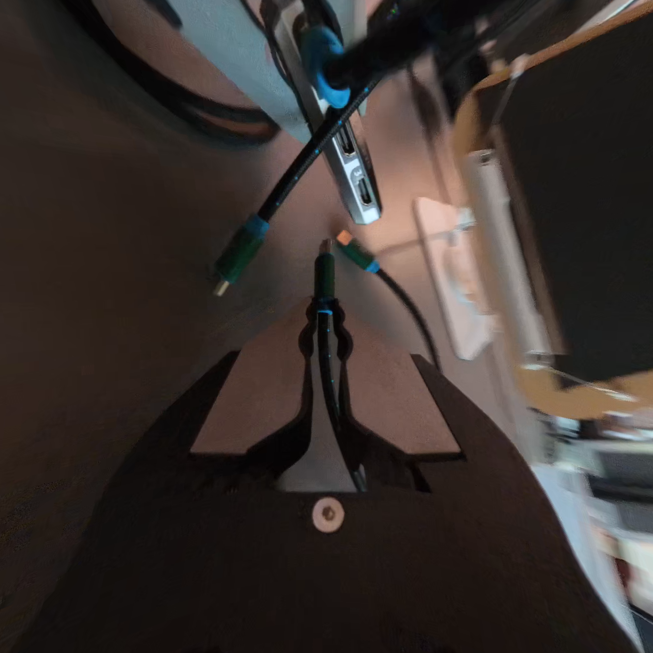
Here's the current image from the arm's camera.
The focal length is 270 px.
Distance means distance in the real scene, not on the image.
- direct distance the spot at (312,153)–the spot at (276,636): 5.5 inches.
- measured depth of the spot at (312,153): 4.6 inches.
- farther from camera (the spot at (276,636) vs the spot at (513,126)): The spot at (513,126).
- range to the spot at (533,338): 9.9 inches.
- the spot at (10,417) distance to camera: 3.4 inches.
- true distance the spot at (513,126) to the spot at (446,54): 24.0 inches.
